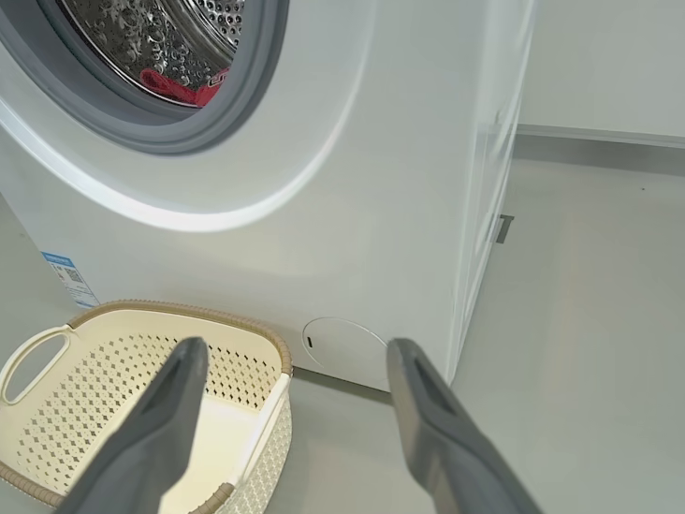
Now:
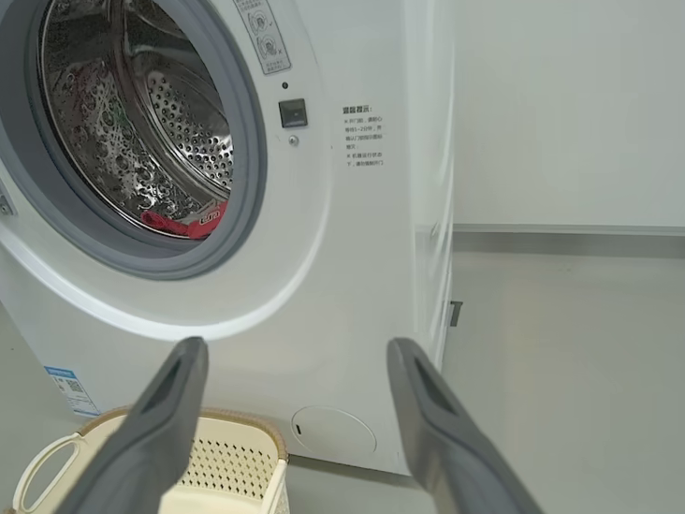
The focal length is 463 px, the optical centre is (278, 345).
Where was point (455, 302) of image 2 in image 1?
[505, 216]
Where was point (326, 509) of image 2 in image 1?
[331, 428]
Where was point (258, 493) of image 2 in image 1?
[254, 403]
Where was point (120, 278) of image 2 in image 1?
[113, 150]
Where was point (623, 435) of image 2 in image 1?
[678, 382]
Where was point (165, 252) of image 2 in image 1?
[163, 120]
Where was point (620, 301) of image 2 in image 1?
out of view
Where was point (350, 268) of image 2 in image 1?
[385, 144]
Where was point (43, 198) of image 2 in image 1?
[23, 42]
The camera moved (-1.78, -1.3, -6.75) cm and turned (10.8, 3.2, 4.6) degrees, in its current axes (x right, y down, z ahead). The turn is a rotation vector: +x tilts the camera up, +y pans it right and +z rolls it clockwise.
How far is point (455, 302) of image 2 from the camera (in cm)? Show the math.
Same point in image 1: (505, 216)
Lens distortion: small
Corrected for the turn = (505, 216) rotated by (-10.8, -3.2, -4.6) degrees = (459, 293)
Disparity in y = 293 - 302 = -9 px, too small to triangulate
Estimated depth ~ 91.2 cm
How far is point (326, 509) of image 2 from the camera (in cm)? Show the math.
Same point in image 1: (331, 428)
Lens distortion: small
Corrected for the turn = (331, 428) rotated by (-10.8, -3.2, -4.6) degrees = (317, 518)
Disparity in x = 317 - 326 = -9 px, too small to triangulate
Estimated depth ~ 60.0 cm
